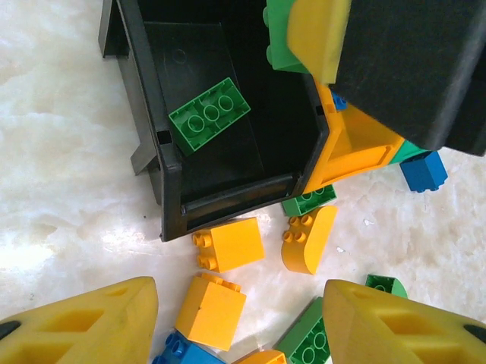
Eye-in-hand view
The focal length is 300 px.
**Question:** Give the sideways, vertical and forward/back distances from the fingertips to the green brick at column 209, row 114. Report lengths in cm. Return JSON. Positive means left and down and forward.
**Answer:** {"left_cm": 2.4, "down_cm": -1.8, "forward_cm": 16.7}

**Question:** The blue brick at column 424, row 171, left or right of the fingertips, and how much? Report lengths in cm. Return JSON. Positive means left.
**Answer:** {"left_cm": -21.9}

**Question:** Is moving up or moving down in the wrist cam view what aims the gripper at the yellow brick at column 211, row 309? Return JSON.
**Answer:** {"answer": "down"}

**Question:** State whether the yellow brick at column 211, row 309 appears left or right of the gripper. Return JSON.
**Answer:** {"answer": "left"}

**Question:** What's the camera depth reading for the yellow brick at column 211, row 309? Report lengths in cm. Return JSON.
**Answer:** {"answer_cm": 19.9}

